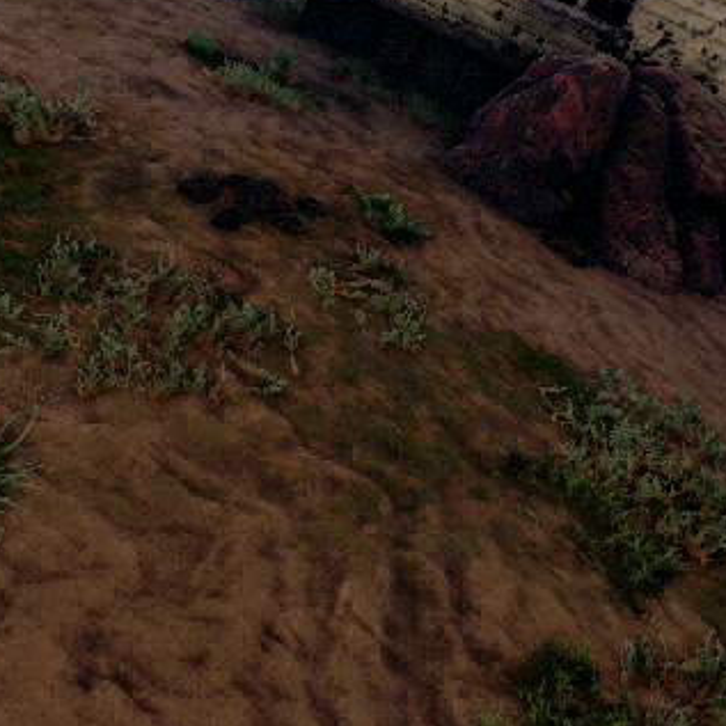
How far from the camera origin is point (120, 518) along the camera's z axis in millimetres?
2152

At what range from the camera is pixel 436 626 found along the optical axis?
7.42ft

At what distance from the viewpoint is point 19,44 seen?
509cm

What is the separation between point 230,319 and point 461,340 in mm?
1363

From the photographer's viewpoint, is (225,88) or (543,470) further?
(225,88)

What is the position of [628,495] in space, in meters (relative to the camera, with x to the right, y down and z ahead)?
(1.13, 0.53, 3.20)

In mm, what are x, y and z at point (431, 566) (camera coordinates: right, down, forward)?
(219, 602, 2417)

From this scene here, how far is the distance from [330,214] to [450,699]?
3211 mm

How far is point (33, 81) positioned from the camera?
4525mm

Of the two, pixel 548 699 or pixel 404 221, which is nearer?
pixel 548 699

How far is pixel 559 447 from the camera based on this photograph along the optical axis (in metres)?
3.33

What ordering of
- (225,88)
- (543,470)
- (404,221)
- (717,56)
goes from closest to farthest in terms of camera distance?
(543,470), (404,221), (225,88), (717,56)

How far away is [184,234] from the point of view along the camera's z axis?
3632 mm

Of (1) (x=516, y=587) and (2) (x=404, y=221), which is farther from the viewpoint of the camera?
(2) (x=404, y=221)

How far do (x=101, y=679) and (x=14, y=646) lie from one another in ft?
0.65

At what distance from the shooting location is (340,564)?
2315 millimetres

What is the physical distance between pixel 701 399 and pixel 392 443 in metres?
2.60

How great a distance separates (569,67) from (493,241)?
217 centimetres

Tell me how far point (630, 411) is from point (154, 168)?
9.72 feet

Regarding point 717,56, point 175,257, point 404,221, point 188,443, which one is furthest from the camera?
point 717,56

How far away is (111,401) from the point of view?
2.49 metres

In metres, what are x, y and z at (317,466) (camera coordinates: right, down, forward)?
(-0.15, 0.32, 2.60)

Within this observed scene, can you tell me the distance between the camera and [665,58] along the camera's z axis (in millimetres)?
8593
